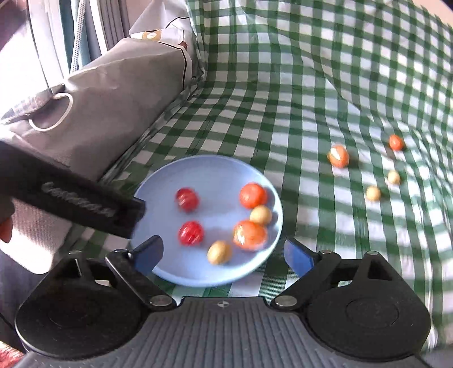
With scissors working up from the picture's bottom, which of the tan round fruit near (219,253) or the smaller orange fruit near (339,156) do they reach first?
the tan round fruit
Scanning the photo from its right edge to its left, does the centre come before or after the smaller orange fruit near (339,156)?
after
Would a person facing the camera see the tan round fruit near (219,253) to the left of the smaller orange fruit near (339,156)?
no
